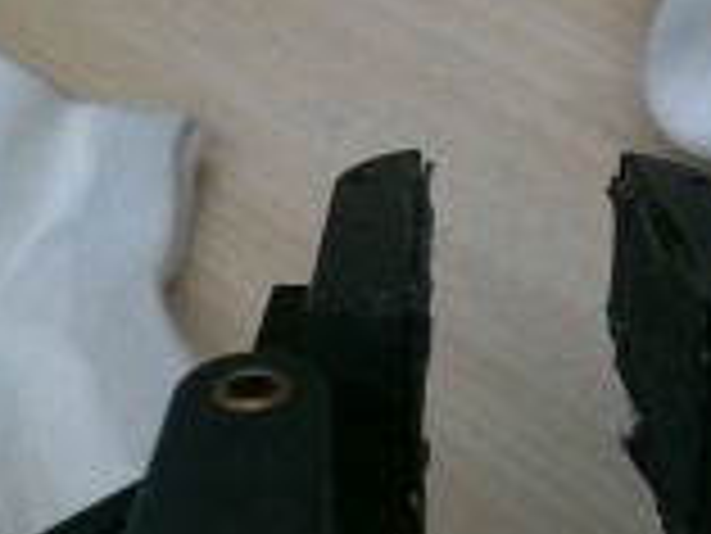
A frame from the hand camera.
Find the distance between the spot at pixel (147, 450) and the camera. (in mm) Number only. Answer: 145
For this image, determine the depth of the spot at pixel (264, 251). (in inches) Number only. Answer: 6.2
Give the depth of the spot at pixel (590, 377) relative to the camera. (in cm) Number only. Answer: 14.2
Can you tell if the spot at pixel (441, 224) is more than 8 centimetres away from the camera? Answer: Yep.
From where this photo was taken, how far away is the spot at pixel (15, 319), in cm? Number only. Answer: 15.5
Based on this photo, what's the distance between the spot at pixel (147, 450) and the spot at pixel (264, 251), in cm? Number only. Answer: 3.5
